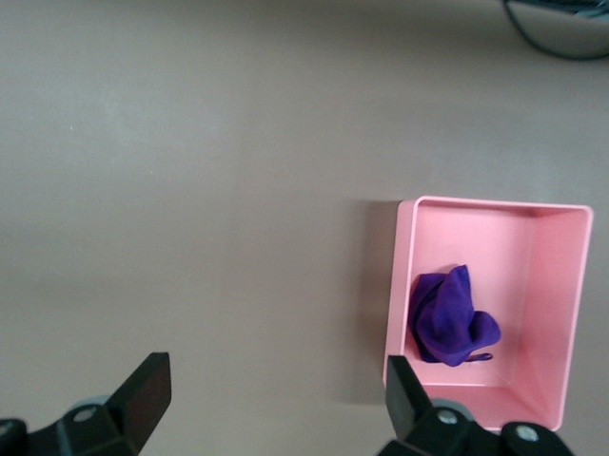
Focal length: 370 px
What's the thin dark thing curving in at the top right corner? a black cable or cord
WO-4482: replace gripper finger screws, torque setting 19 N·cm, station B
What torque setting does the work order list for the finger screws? 19 N·cm
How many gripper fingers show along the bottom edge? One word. Two
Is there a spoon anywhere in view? No, no spoon in view
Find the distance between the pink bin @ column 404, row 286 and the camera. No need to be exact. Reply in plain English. It's roughly 20 inches from the lens.
